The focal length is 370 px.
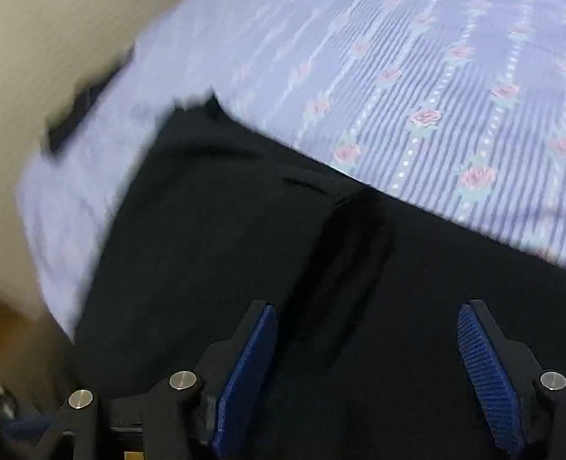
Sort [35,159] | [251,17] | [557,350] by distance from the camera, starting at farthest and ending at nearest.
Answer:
[35,159]
[251,17]
[557,350]

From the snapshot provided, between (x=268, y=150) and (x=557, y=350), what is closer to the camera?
(x=557, y=350)

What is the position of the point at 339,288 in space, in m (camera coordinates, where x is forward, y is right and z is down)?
(0.205, 0.031, 0.033)

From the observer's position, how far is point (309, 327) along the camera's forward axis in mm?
201

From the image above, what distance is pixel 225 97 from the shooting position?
44.4 cm

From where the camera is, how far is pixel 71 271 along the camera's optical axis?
46.7cm

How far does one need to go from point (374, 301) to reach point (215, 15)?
2.336 ft

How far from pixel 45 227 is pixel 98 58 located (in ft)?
3.926

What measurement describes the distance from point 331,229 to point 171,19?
3.011 feet

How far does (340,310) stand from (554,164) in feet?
0.551

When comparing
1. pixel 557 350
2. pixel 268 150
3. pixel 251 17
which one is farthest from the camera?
pixel 251 17

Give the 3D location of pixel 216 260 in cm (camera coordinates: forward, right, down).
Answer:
(24.6, -4.4, 2.0)

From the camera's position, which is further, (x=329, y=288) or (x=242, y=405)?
(x=329, y=288)

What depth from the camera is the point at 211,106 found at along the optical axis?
1.185 ft

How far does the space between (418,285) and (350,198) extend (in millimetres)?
68

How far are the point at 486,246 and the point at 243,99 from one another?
0.330m

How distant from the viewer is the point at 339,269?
0.691 feet

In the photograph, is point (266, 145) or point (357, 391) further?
point (266, 145)

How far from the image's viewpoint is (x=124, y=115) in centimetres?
61.6

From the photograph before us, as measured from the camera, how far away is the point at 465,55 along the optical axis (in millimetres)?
281

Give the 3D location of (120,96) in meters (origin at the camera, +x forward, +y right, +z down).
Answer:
(0.687, -0.343, -0.261)

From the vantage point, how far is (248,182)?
27.4cm

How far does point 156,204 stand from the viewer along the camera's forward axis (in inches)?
11.82
